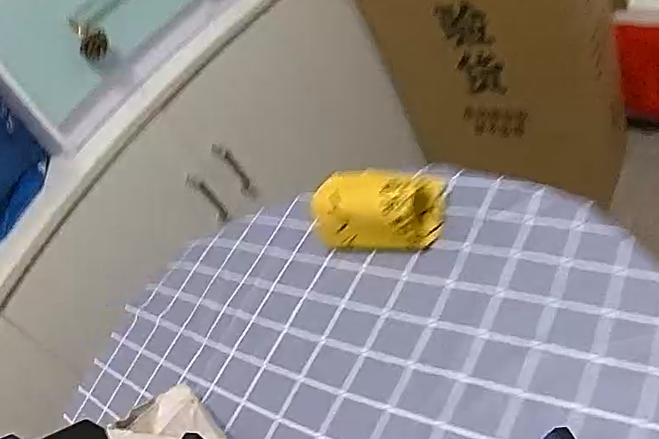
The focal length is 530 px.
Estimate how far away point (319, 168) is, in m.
1.02
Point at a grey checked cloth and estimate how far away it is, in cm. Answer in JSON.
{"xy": [459, 423], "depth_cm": 31.0}
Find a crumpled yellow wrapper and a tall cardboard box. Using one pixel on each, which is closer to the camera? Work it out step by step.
Crumpled yellow wrapper: pixel (380, 209), depth: about 38.1 cm
Tall cardboard box: pixel (501, 29), depth: about 88.5 cm
Depths: 38.1 < 88.5
Closer: crumpled yellow wrapper
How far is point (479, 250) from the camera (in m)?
0.38
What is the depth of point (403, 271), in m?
0.40
